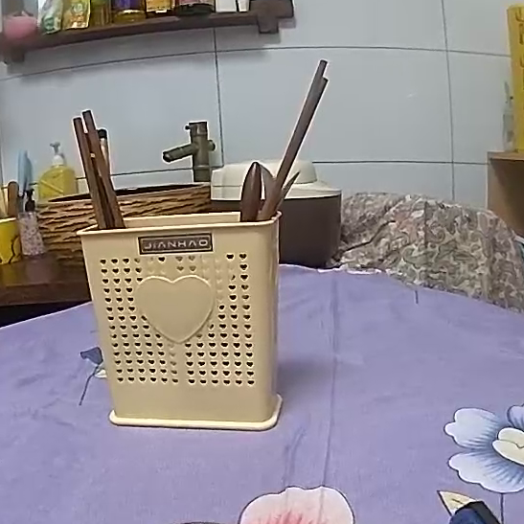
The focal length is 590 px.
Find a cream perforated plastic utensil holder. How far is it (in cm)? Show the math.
Pixel: (185, 291)
Opposite edges: (98, 322), (276, 320)
Apparent size = √((276 − 98)² + (322 − 320)²) = 178 px
Real size ≈ 13.3 cm
Distance = focal length × real size / apparent size = 590 × 13.3 / 178 = 44.1 cm
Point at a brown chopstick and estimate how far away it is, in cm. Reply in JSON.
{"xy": [269, 209], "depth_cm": 41.0}
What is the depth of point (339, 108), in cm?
137.3
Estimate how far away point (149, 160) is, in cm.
144.6
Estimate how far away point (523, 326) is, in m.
0.597
